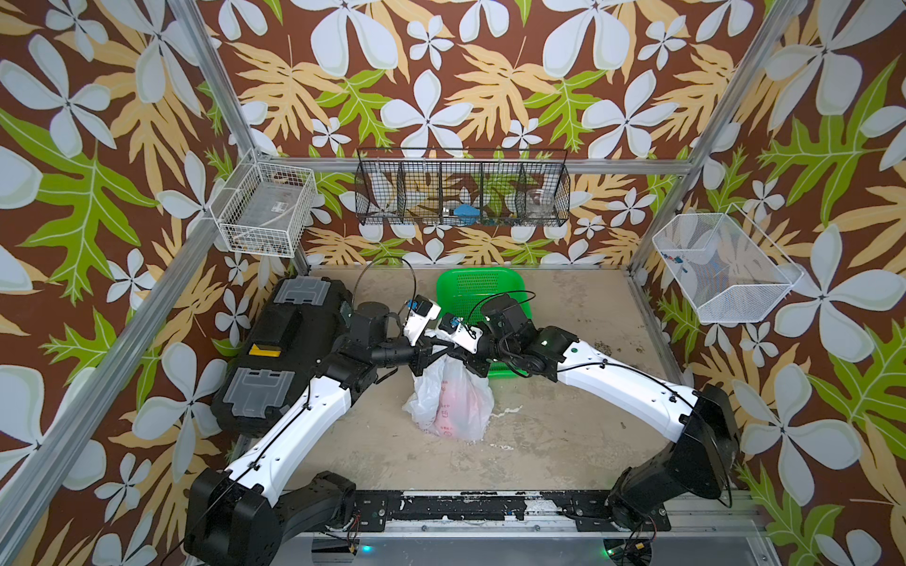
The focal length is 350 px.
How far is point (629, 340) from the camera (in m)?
1.05
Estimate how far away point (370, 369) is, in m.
0.59
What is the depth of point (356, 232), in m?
1.17
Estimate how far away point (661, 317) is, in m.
1.12
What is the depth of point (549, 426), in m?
0.88
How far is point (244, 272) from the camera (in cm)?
92.1
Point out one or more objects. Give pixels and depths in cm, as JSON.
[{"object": "black wire basket", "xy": [429, 187], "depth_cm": 99.9}, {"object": "blue object in basket", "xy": [467, 213], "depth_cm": 96.6}, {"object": "black base rail", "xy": [370, 511], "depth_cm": 75.7}]
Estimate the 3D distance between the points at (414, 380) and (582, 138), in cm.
75.2
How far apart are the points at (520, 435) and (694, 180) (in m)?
0.85
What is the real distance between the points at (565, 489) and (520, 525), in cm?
13.2
